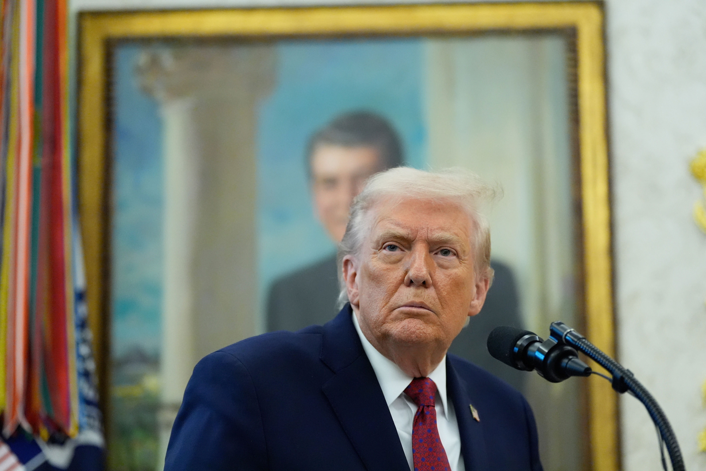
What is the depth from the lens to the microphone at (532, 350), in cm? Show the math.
Opposite edges: (488, 336), (590, 375)
Actual size across the line of sight ≈ 12.6 cm
Size in the image = sqrt((590 - 488)^2 + (375 - 336)^2) = 109 px
Focal length ≈ 2250 px
Depth = focal length * actual size / size in the image = 2250 * 12.6 / 109 = 260.1 cm
